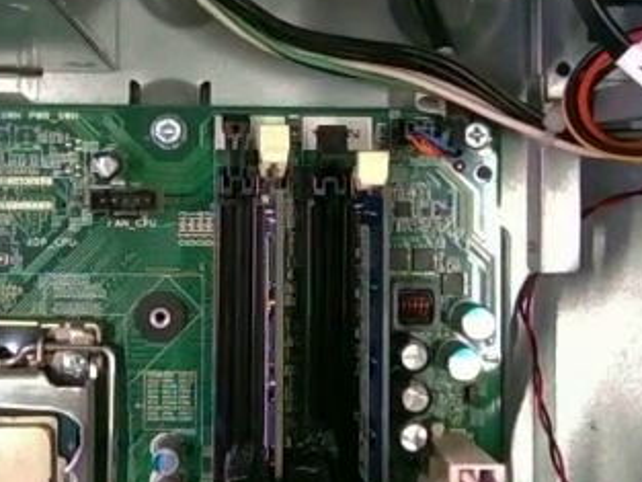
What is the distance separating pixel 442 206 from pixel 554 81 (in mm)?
43

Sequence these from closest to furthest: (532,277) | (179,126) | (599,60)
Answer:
(599,60) → (179,126) → (532,277)

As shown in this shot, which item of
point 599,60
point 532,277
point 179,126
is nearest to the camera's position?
point 599,60

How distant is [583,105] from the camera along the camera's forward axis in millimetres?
175

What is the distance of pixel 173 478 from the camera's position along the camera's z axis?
0.192 m

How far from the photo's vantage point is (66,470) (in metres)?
0.185

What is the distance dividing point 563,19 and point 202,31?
0.089 m

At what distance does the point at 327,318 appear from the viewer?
178 millimetres

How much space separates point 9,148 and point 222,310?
63 mm

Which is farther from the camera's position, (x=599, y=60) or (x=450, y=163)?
(x=450, y=163)

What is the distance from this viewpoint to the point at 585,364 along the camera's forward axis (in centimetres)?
22.0

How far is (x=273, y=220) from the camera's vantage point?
0.178 m

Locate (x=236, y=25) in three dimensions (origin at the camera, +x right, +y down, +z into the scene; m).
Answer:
(-0.019, -0.049, 0.181)

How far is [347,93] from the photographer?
0.198 metres

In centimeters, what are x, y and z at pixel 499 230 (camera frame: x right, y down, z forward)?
(4.2, -0.3, 19.9)

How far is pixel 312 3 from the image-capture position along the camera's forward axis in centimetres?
19.8

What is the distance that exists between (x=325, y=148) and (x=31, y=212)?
0.070m

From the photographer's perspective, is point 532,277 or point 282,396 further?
point 532,277

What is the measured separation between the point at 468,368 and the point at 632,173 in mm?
69

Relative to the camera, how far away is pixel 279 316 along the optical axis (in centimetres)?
18.0

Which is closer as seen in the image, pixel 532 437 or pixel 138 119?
pixel 138 119

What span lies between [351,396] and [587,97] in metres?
0.080

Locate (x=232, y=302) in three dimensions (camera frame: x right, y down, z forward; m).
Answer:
(-0.020, 0.014, 0.184)
